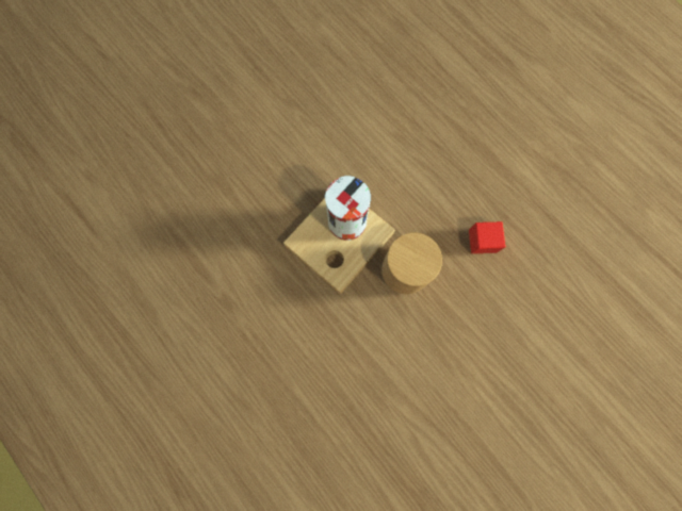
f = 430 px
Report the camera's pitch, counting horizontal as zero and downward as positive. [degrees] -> 78°
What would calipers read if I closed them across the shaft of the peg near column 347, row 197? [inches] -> 1.4 inches
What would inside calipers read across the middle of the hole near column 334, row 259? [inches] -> 0.7 inches
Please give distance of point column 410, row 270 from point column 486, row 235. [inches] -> 3.5 inches
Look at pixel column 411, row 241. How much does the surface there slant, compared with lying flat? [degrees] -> 0°
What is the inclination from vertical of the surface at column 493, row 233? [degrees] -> 90°
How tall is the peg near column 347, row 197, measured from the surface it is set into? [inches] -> 2.7 inches
